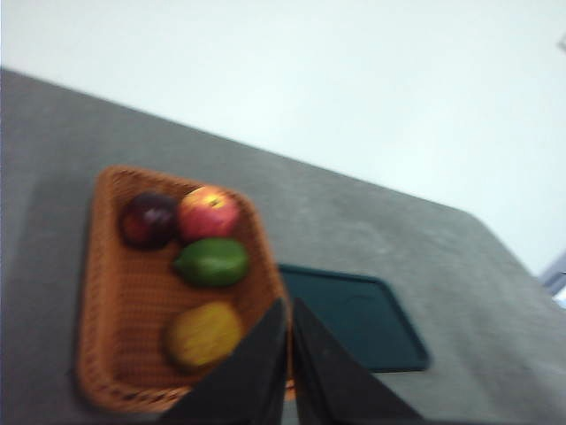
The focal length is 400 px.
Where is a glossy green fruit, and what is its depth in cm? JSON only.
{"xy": [213, 262], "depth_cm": 43.4}
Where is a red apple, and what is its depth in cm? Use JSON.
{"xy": [210, 213], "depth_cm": 46.5}
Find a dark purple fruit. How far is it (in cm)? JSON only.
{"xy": [148, 220], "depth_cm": 43.3}
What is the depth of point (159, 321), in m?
0.399
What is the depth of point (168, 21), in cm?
66.1
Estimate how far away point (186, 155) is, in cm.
69.9
